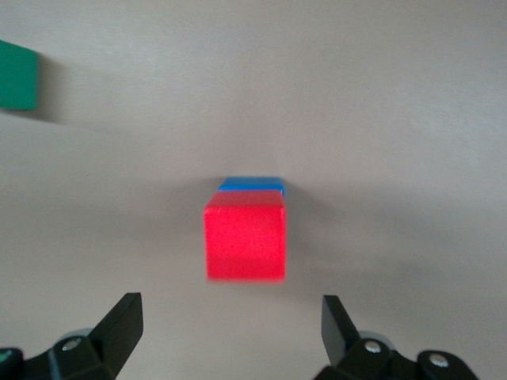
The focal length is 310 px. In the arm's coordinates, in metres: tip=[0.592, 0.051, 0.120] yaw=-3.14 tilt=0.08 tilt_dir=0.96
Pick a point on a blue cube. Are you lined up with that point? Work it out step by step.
Blue cube: at (251, 184)
Spot straight below the gripper: (239, 279)
Gap right in the picture ≈ 0.004 m
Gap up in the picture ≈ 0.048 m
Picture right, in the arm's axes = (cos(yaw), sin(yaw)) = (cos(-3.14), sin(-3.14)) = (-1.000, -0.002)
Picture up, in the arm's axes = (-sin(yaw), cos(yaw)) = (0.002, -1.000)
Move = gap right · picture right + gap up · picture up = 0.004 · (-1.000, -0.002) + 0.048 · (0.002, -1.000) = (-0.004, -0.048) m
Target = tip + move = (0.592, 0.051) + (-0.004, -0.048) = (0.588, 0.003) m
Distance to move = √((-0.004)² + (-0.048)²) = 0.048 m
Lined up (within 0.02 m)? 0.048 ≥ 0.02, so no
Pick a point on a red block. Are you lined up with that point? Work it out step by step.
Red block: at (244, 240)
Spot straight below the gripper: (239, 279)
Gap right in the picture ≈ 0.003 m
Gap up in the picture ≈ 0.026 m
Picture right, in the arm's axes = (cos(yaw), sin(yaw)) = (cos(-3.14), sin(-3.14)) = (-1.000, -0.002)
Picture up, in the arm's axes = (-sin(yaw), cos(yaw)) = (0.002, -1.000)
Move = gap right · picture right + gap up · picture up = 0.003 · (-1.000, -0.002) + 0.026 · (0.002, -1.000) = (-0.003, -0.026) m
Target = tip + move = (0.592, 0.051) + (-0.003, -0.026) = (0.589, 0.025) m
Distance to move = √((-0.003)² + (-0.026)²) = 0.026 m
Lined up (within 0.02 m)? 0.026 ≥ 0.02, so no
